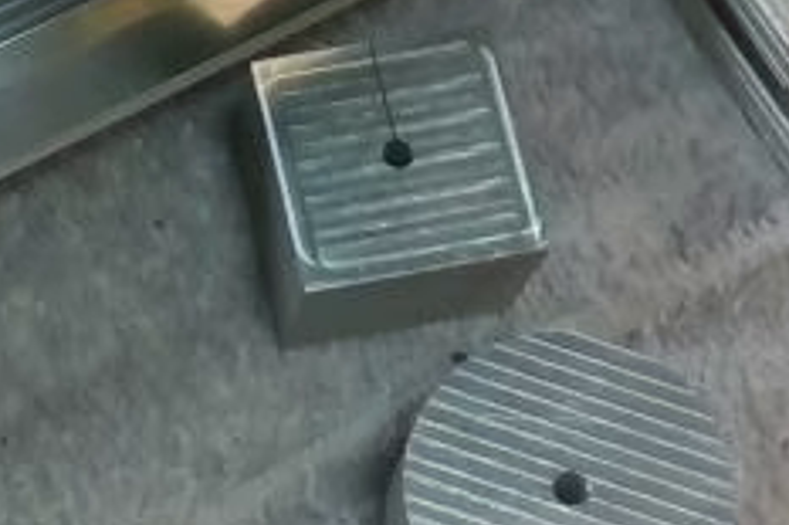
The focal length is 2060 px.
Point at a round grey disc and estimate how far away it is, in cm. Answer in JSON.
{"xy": [567, 482], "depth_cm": 30.5}
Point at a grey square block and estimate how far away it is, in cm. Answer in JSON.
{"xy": [394, 194], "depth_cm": 31.7}
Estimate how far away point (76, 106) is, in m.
0.317
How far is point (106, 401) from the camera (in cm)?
33.7
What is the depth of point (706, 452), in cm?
30.6
